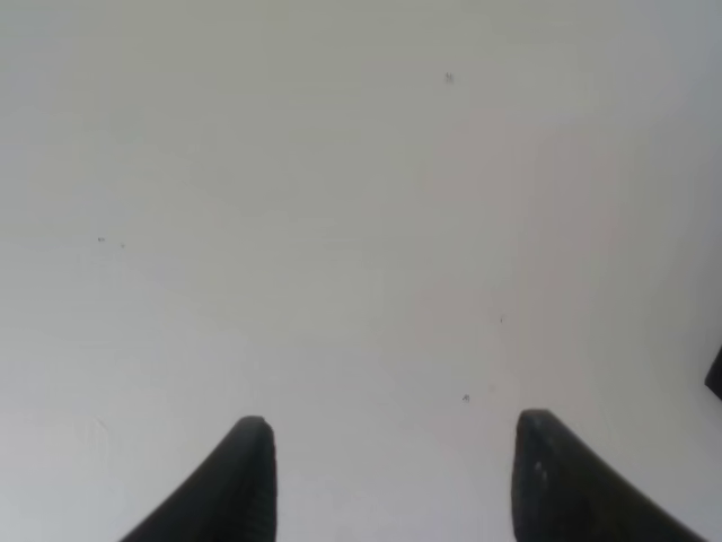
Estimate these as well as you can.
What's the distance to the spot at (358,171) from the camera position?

~0.266 m

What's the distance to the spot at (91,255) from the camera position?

~0.271 m

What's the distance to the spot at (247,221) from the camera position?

~0.267 m

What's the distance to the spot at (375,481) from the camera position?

~0.251 m

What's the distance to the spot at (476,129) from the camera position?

~0.264 m

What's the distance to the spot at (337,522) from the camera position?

~0.251 m

